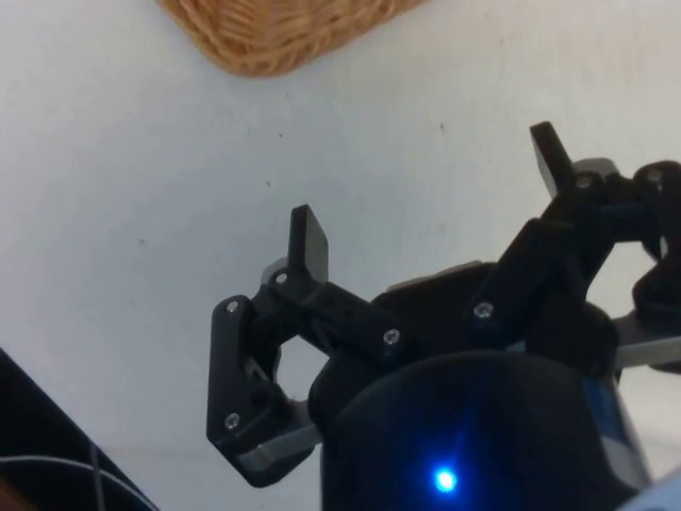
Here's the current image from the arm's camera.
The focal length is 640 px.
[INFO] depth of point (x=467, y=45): 39.2 cm
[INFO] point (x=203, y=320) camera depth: 55.5 cm
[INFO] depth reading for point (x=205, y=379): 60.9 cm
